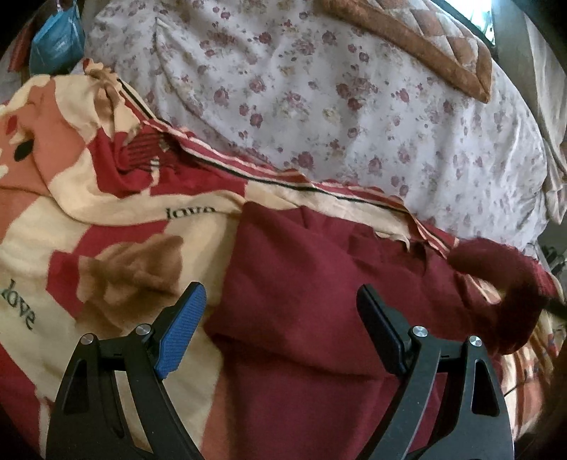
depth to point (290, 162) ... 12.2 in.
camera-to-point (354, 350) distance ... 5.5 in.
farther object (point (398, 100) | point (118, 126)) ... Point (398, 100).
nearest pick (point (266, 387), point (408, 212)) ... Point (266, 387).
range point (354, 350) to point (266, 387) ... 2.8 in.
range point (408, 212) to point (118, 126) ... 17.9 in.
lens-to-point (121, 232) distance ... 7.0 in.
